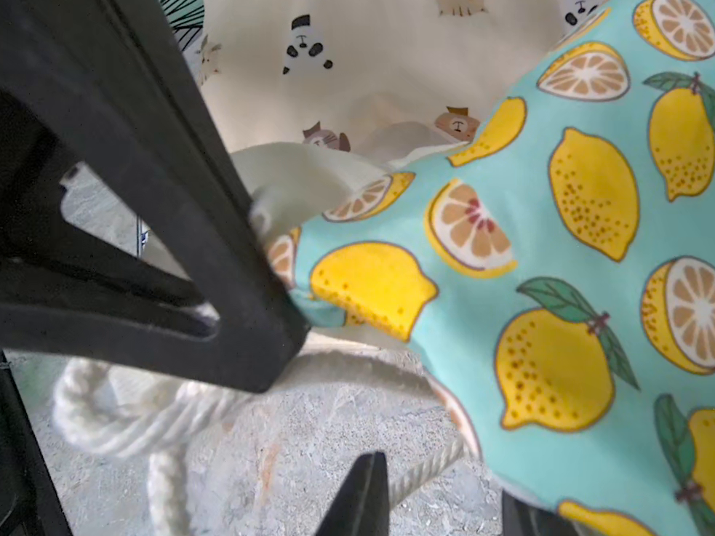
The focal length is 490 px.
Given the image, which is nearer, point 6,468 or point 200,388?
point 200,388

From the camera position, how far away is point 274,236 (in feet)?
0.32

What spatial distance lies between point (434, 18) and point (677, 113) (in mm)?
200

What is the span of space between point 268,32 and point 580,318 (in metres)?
0.26

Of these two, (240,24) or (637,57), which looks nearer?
(637,57)

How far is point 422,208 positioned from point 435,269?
13 mm

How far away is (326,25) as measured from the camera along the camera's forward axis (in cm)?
27.5

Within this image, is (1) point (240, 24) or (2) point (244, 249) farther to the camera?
(1) point (240, 24)

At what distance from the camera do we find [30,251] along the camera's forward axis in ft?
0.34

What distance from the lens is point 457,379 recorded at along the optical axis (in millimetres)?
79

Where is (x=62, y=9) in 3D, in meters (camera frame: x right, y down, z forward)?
(-0.045, -0.038, 0.078)

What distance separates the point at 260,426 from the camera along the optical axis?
29.0cm

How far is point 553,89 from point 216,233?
72mm

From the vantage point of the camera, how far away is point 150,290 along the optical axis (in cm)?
10.6

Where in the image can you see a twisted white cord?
(177, 497)

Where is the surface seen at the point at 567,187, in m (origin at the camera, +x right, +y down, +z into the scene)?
(0.040, -0.014, 0.088)

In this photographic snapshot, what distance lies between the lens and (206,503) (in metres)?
0.28

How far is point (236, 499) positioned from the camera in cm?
27.7
